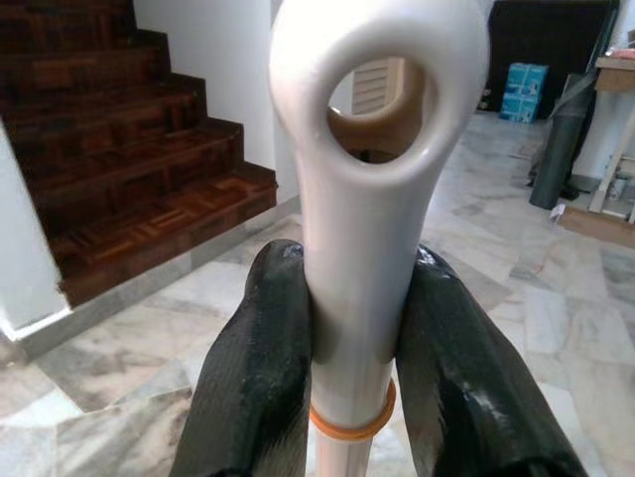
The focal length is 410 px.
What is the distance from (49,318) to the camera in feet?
3.591

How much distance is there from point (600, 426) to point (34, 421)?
4.361 ft

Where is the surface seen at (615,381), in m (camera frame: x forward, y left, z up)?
(1.083, -0.783, -0.384)

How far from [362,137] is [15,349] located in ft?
4.292

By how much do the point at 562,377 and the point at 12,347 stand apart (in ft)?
4.764

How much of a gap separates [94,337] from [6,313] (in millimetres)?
224

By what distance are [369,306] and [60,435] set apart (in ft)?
3.667

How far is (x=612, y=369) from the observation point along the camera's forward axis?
1118 millimetres

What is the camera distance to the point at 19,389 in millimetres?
1013

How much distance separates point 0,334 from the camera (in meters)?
1.083

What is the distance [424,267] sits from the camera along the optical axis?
3.22 inches

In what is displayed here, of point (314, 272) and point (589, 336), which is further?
point (589, 336)

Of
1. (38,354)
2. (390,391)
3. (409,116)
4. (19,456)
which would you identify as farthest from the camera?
(38,354)

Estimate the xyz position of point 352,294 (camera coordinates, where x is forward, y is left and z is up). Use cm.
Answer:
(7.2, -0.5, -1.0)

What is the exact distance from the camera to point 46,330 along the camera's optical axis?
1088 mm

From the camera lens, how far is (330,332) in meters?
0.080

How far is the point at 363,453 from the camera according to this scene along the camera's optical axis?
127mm

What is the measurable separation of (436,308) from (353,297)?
1.5cm

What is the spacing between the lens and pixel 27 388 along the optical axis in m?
1.016

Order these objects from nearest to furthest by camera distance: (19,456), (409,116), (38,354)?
(409,116), (19,456), (38,354)

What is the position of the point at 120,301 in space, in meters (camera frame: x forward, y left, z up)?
(1.248, 0.624, -0.198)

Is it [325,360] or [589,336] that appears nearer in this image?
[325,360]

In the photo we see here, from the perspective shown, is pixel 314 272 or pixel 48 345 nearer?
pixel 314 272
